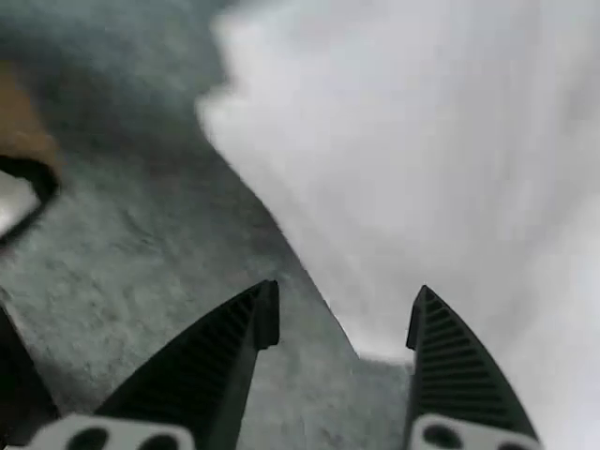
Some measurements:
For my depth test, please say which of the spot at [326, 37] and the spot at [109, 386] is the farther object.

the spot at [109, 386]

Quick one: the spot at [119, 224] or the spot at [197, 27], which is farther out from the camera?

the spot at [119, 224]

How far does the camera sit from the spot at [378, 123] (cm)?

~14.0 centimeters

How far does the spot at [149, 202] lie from the point of view of this shot (cm)?

~16.1 centimeters

Looking at this photo, what's the depth of the spot at [290, 369] (cm)?

~20.2 centimeters

Kindly provide the distance between the spot at [378, 123] and the spot at [119, 224]. (Unit: cm)

~10.6 centimeters

